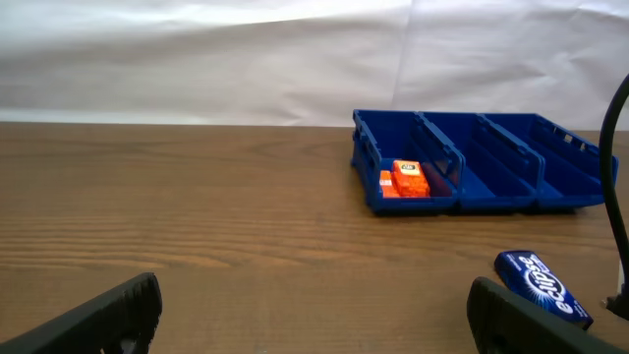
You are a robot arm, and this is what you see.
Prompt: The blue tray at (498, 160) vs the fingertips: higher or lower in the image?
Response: higher

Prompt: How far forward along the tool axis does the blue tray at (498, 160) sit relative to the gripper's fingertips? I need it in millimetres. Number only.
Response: 344

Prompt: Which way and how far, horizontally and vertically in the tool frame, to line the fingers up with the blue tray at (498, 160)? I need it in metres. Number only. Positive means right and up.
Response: +0.240, -0.099

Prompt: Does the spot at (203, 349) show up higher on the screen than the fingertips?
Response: no

